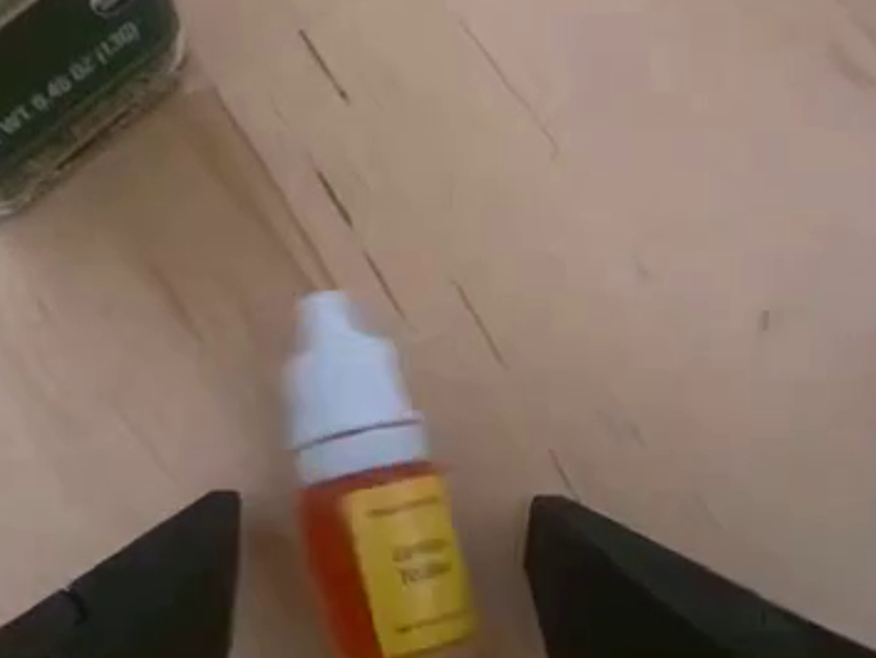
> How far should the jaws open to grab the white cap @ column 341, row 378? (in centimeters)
1.4 cm
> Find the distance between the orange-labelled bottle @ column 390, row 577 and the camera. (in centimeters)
9.5 cm
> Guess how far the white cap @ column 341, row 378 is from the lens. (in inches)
4.0 in
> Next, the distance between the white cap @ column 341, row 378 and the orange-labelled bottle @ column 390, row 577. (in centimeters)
2.5 cm
